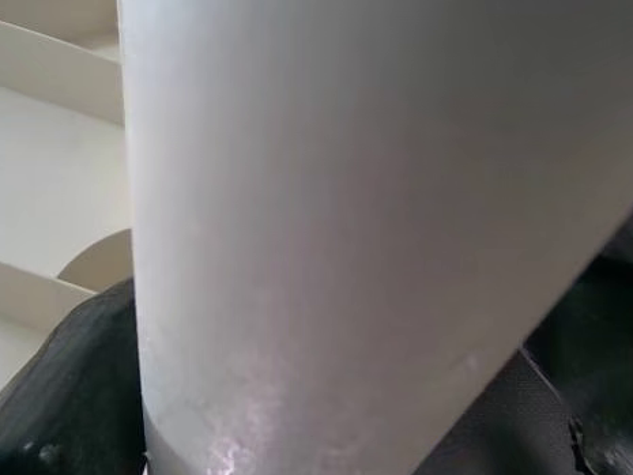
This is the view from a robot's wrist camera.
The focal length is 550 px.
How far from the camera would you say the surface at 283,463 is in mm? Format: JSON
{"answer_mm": 63}
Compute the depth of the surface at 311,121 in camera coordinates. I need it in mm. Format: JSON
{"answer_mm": 47}
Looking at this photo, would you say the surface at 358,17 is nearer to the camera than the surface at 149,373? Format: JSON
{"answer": true}
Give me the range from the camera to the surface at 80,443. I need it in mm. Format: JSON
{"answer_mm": 60}
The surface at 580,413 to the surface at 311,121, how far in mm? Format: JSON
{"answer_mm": 53}
